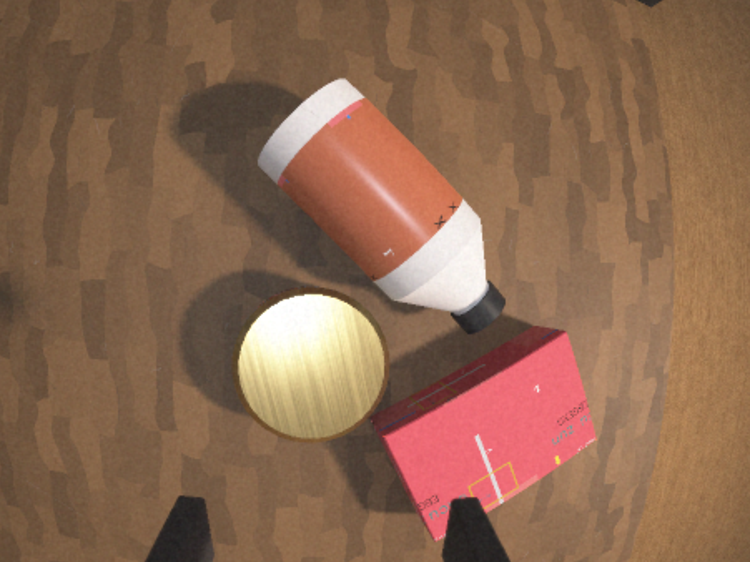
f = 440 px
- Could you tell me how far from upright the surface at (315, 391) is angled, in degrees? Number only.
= 90
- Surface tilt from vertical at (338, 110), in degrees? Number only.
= 77
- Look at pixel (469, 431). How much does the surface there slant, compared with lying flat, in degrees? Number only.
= 0
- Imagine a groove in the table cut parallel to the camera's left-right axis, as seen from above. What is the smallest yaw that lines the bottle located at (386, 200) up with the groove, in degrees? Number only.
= 45
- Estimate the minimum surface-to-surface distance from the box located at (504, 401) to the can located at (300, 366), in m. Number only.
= 0.011
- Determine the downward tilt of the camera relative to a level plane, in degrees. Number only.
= 77
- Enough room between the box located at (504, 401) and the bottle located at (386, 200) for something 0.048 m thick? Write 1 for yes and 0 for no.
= 0
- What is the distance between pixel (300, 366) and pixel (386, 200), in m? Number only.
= 0.095
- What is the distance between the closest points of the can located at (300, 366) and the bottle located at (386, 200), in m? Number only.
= 0.013
